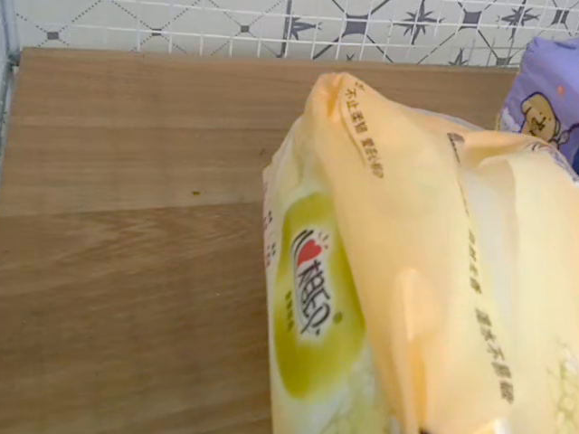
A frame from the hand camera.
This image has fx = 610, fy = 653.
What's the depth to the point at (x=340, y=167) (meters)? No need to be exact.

The depth is 0.13 meters.

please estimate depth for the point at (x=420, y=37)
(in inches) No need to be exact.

About 23 inches from the camera.

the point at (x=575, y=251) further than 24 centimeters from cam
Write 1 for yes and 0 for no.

0

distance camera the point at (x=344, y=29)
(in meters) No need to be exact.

Approximately 0.54 meters.

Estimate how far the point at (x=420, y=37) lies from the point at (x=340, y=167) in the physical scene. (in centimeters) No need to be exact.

They're about 49 centimeters apart.

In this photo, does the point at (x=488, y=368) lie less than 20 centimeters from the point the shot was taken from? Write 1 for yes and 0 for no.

1

